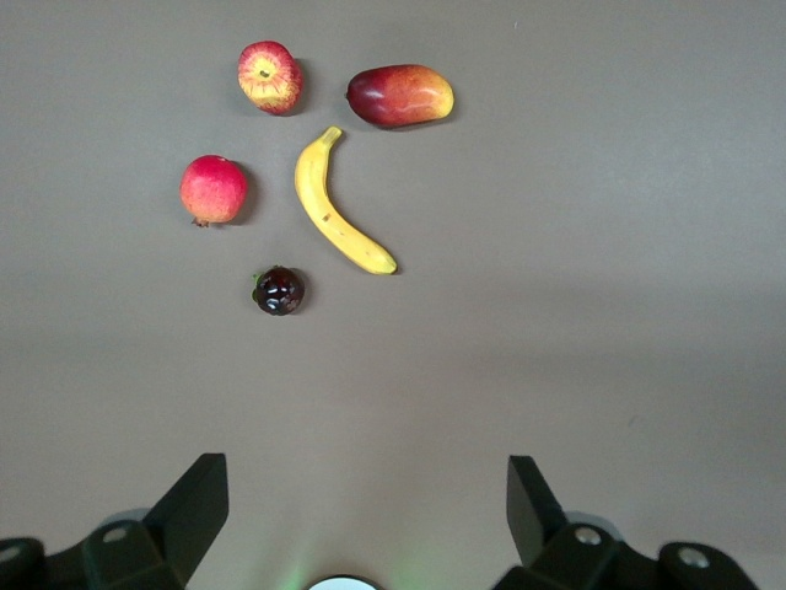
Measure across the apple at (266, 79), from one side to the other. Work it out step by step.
True span: about 6.6 cm
Edge pixels: (246, 93), (295, 60)
Span in pixels = sqrt((295 - 246)^2 + (93 - 60)^2) = 59 px
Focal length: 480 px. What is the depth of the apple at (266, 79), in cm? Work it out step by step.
Depth = focal length * true span / span in pixels = 480 * 6.6 / 59 = 53.7 cm
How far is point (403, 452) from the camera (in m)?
0.669
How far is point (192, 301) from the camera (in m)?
0.638
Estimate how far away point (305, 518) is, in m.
0.692
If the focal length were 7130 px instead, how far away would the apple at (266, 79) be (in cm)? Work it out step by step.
Depth = focal length * true span / span in pixels = 7130 * 6.6 / 59 = 797.6 cm
